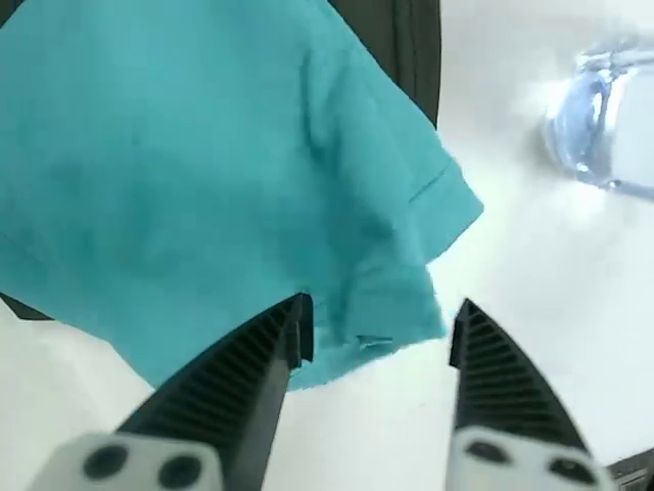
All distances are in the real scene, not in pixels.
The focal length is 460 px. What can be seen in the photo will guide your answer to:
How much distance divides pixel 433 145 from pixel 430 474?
0.183 m

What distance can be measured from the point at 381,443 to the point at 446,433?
0.112 feet

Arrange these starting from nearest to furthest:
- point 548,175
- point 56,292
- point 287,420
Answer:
point 56,292, point 548,175, point 287,420

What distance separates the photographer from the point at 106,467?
2.78 inches

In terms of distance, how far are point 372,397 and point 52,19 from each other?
0.202 meters

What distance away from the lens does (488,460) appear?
7.2 cm

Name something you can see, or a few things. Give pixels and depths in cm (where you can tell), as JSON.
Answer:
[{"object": "teal shirt", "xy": [205, 174]}, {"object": "black cloth", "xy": [409, 52], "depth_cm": 16.3}]

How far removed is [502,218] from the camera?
208 millimetres

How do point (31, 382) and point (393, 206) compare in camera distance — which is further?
point (31, 382)

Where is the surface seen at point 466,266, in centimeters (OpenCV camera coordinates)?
(6.0, 1.0, 21.4)

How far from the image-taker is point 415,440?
9.52 inches

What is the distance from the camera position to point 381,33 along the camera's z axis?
0.533 ft

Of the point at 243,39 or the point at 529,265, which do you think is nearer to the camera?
the point at 243,39

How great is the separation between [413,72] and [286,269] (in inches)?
3.37

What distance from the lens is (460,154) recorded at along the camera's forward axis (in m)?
0.198

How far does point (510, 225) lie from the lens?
20.9 centimetres

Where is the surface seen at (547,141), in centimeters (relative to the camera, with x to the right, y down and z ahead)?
(8.9, -4.4, 19.7)

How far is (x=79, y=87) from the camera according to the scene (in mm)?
147
